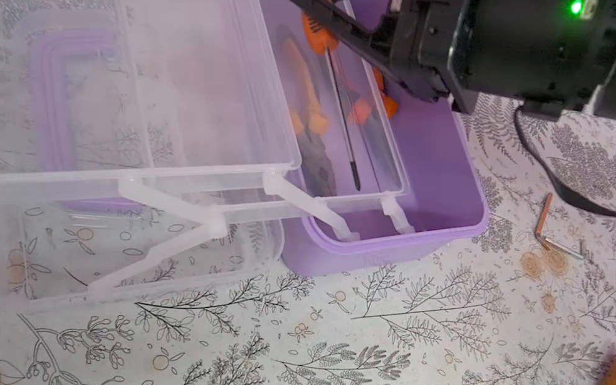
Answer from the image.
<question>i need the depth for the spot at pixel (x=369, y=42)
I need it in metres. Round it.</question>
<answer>0.22 metres, roughly.</answer>
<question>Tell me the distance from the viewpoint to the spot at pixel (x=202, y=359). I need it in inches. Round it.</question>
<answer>I'd estimate 10 inches.</answer>
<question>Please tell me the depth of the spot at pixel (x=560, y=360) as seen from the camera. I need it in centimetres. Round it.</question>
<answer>Its depth is about 37 centimetres.</answer>
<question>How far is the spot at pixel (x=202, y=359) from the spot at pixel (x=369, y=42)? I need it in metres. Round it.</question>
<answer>About 0.20 metres.</answer>
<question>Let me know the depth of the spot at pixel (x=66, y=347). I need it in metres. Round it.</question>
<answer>Depth: 0.24 metres.</answer>
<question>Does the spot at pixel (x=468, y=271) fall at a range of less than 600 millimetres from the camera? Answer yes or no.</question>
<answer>yes</answer>
